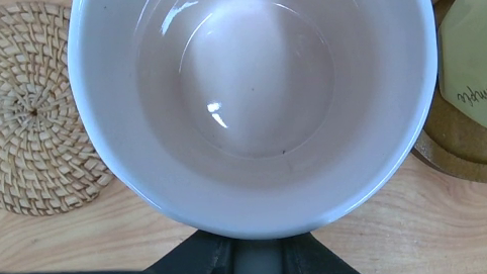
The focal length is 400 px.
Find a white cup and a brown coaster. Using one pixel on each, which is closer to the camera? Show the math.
White cup: pixel (253, 52), depth: about 13.6 cm
Brown coaster: pixel (10, 140), depth: about 19.9 cm
Compare the depths: 13.6 < 19.9
Closer: white cup
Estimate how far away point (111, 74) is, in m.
0.104
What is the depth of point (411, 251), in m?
0.206
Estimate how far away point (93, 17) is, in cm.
9.5
